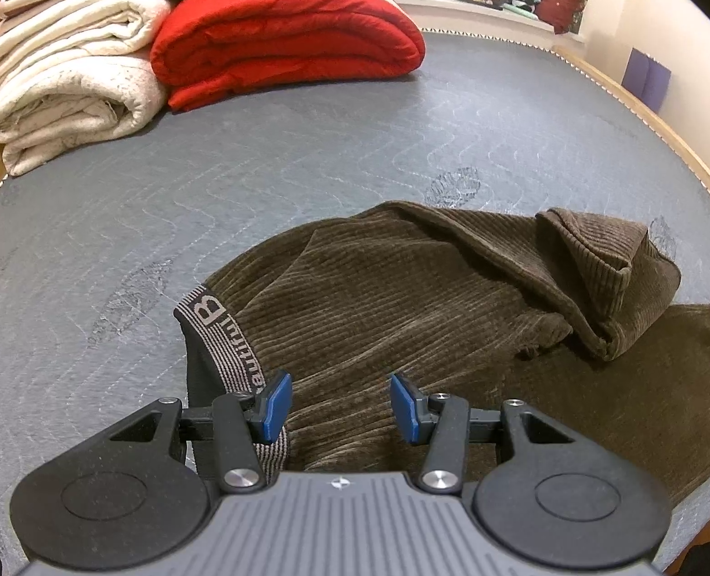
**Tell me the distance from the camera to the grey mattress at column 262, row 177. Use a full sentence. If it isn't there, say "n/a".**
From the viewpoint of this photo, the grey mattress at column 262, row 177 is 17.8 in away.

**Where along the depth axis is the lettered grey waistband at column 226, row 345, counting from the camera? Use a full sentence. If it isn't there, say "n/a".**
The lettered grey waistband at column 226, row 345 is at a depth of 11.0 in.

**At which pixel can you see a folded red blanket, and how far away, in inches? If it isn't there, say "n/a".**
column 285, row 41, 20.7 in

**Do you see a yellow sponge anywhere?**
No

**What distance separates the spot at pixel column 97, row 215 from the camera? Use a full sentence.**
The distance from the camera to the spot at pixel column 97, row 215 is 16.7 in.

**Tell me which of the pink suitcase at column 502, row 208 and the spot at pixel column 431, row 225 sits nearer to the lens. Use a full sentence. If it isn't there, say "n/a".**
n/a

